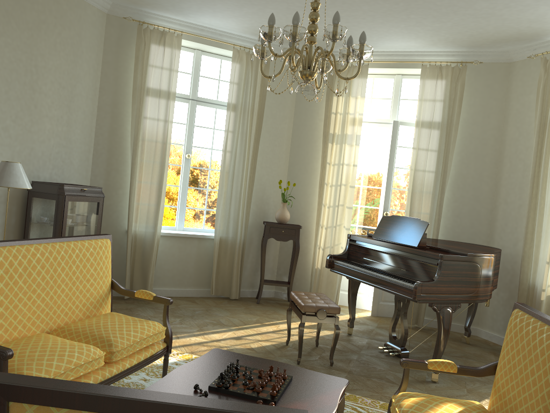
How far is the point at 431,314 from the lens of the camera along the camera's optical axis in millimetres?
6299

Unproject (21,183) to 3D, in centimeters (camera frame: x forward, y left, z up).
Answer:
(424, 225, 20)

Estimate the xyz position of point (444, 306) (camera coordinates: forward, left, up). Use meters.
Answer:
(4.22, -1.51, -0.89)

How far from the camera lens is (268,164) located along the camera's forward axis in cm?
688

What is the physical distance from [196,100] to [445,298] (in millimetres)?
4298

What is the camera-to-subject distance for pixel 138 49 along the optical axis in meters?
5.85

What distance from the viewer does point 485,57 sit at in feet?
19.9

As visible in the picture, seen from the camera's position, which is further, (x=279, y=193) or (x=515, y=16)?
(x=279, y=193)

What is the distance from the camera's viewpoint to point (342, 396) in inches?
106

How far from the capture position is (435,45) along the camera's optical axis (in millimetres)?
6022

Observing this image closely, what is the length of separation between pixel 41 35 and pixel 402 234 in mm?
4259

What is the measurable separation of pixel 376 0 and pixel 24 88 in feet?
12.2

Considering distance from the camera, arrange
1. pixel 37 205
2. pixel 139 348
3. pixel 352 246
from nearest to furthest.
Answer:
pixel 139 348, pixel 37 205, pixel 352 246

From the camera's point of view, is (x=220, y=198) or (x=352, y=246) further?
(x=220, y=198)

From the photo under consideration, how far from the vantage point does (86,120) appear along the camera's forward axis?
5721 mm

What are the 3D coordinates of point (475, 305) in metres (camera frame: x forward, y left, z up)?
(5.64, -2.37, -1.17)

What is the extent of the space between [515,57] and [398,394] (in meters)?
5.00

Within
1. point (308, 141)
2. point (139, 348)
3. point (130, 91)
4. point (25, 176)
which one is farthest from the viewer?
point (308, 141)

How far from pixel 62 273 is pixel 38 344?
0.60 m

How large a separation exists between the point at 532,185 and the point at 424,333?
85.3 inches

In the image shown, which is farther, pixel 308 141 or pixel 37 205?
pixel 308 141

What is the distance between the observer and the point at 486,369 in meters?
2.55

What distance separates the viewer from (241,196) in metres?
6.50
